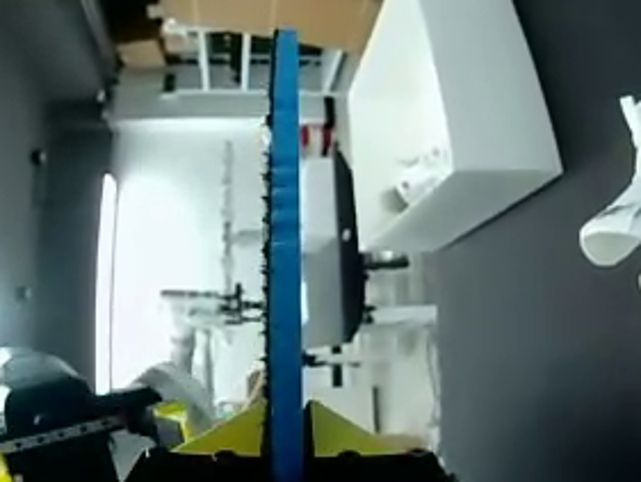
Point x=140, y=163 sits 188.0 inches from the camera.
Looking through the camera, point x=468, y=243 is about 28.2 inches away.
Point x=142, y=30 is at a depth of 169.8 inches.
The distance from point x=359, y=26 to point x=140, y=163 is 107.0 inches.
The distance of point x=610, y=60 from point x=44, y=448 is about 22.2 inches.
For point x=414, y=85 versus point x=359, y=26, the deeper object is point x=359, y=26.
